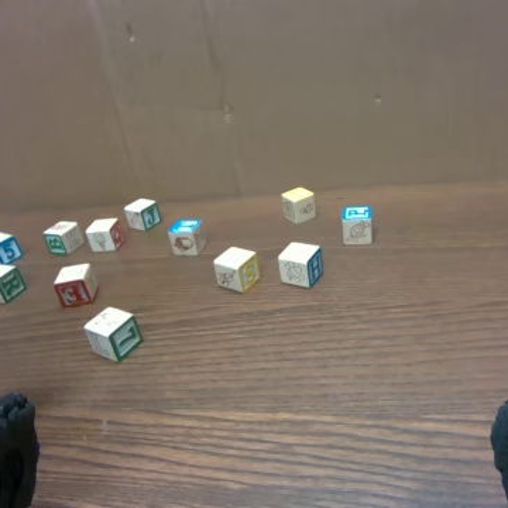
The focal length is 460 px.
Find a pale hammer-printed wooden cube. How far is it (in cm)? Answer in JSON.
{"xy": [112, 330], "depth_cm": 36.5}
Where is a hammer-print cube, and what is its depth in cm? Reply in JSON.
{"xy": [2, 249], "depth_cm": 54.9}
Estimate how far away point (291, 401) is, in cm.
31.6
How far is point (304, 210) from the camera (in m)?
0.54
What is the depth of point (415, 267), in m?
0.43
